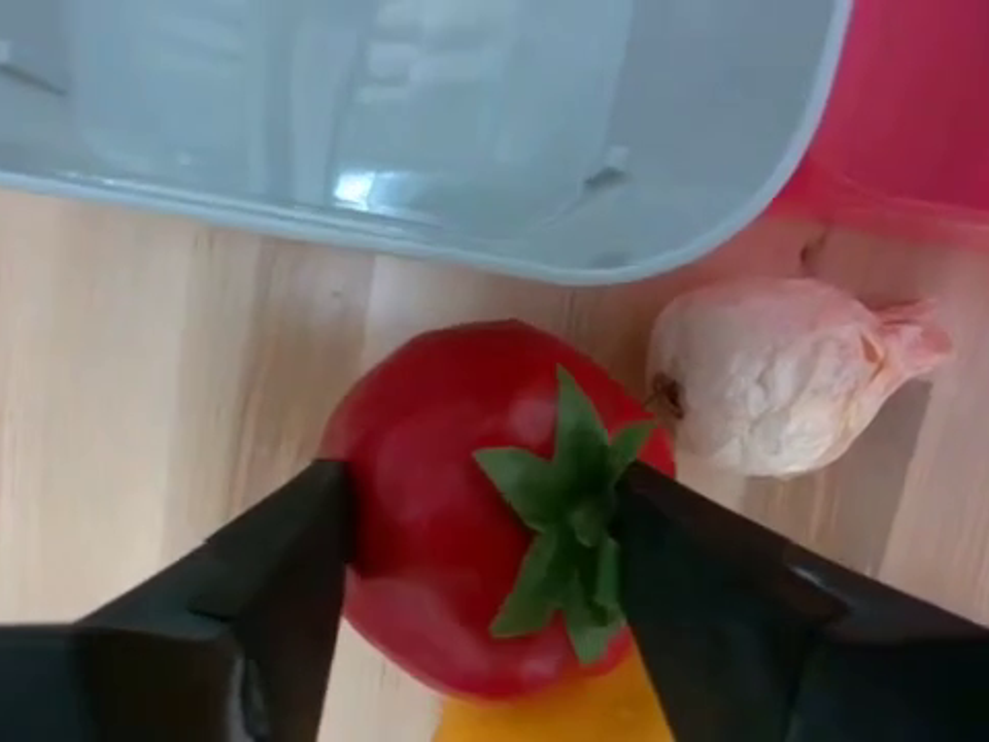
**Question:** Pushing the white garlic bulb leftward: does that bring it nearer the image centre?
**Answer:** Yes

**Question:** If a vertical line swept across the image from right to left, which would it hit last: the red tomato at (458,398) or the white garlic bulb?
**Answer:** The red tomato

